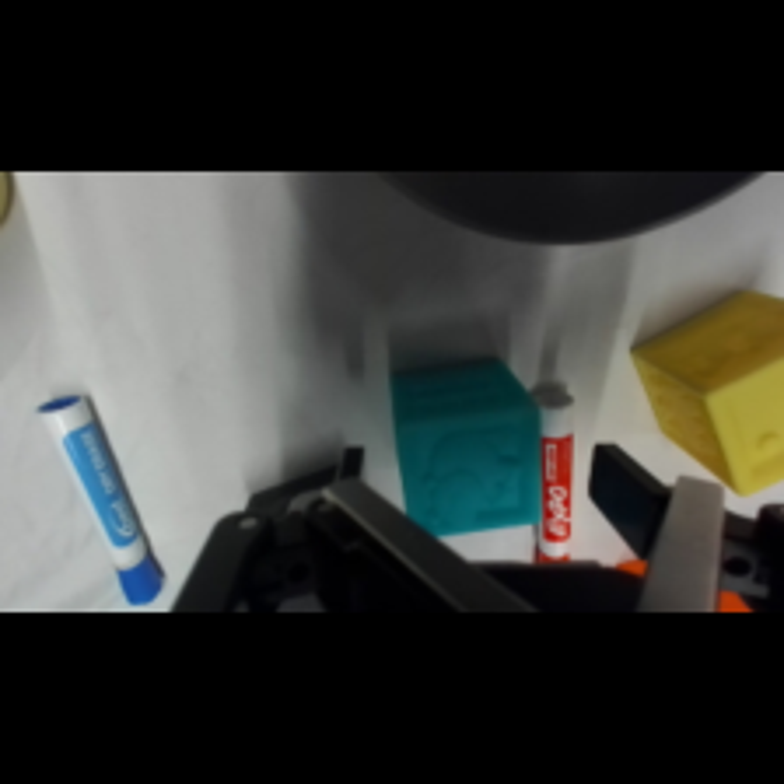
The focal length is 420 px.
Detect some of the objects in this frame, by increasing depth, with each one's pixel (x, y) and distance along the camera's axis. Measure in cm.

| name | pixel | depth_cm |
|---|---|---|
| black round bowl | [544, 208] | 13.5 |
| teal cube block | [467, 435] | 16.5 |
| yellow cube block | [715, 379] | 16.6 |
| blue marker | [75, 428] | 19.7 |
| red marker | [558, 407] | 20.2 |

